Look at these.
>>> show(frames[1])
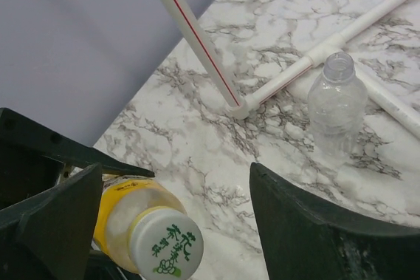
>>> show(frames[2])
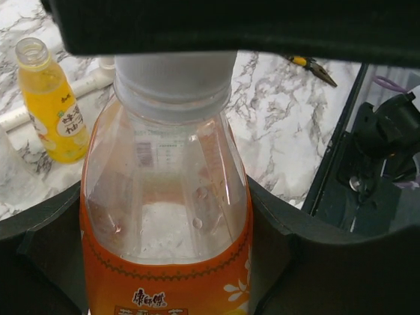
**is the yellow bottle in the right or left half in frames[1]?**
Left

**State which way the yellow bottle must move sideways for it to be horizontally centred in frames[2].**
Right

